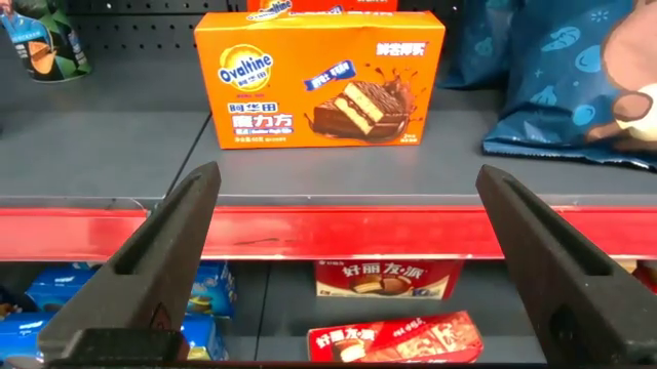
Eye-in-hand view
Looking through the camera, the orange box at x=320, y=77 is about 12 inches away.
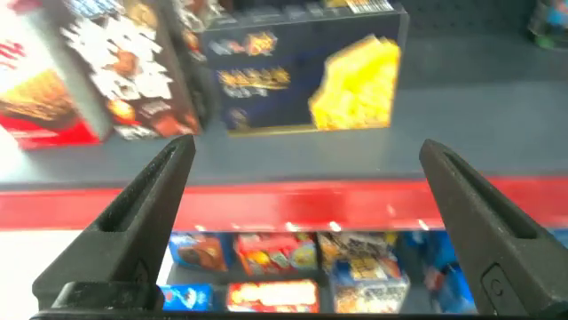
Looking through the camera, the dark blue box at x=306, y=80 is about 9 inches away.
